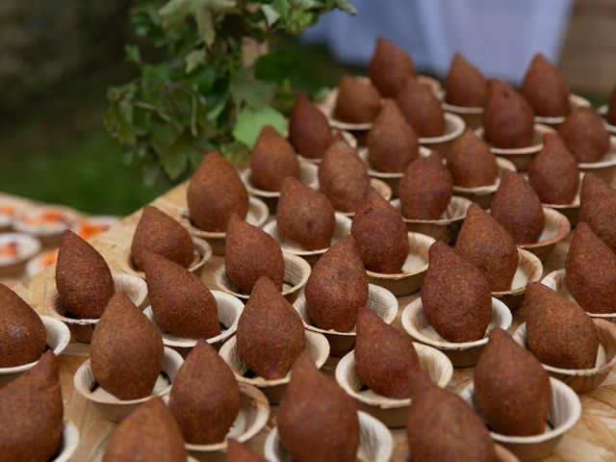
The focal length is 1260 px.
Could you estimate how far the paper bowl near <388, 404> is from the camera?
Roughly 79.7 cm from the viewpoint.

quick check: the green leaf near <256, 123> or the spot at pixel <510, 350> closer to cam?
The spot at pixel <510, 350> is closest.

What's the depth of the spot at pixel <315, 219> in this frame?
Depth: 97.9 cm.

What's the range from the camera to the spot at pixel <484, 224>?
The camera is 92.1 cm from the spot at pixel <484, 224>.

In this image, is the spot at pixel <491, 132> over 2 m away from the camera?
no

